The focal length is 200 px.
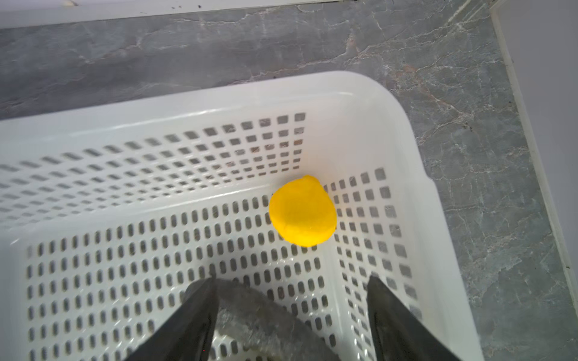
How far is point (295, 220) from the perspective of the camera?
0.479 feet

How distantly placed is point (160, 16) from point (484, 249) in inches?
16.27

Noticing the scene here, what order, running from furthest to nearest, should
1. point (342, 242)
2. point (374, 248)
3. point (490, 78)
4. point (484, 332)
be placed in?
point (490, 78) → point (484, 332) → point (342, 242) → point (374, 248)

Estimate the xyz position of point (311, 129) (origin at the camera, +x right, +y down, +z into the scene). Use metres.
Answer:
(0.012, -0.027, 0.133)

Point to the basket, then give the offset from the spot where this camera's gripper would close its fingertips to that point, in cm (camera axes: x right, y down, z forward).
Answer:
(312,90), offset (1.2, -9.1, 1.2)

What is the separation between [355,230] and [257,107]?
0.348 ft

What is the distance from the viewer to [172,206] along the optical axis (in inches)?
7.46

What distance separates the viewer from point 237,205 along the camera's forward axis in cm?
19.6

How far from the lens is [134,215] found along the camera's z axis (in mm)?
187

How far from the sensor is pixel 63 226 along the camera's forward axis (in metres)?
0.182

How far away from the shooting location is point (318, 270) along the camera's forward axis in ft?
0.630

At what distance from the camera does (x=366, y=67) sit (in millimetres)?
227

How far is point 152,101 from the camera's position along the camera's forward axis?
99 millimetres

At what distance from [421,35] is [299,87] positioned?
22.7 cm

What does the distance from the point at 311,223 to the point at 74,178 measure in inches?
6.01

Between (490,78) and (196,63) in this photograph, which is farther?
(490,78)

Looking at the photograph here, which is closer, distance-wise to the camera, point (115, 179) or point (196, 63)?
point (115, 179)

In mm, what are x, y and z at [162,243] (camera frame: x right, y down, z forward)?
(-119, 60, 185)
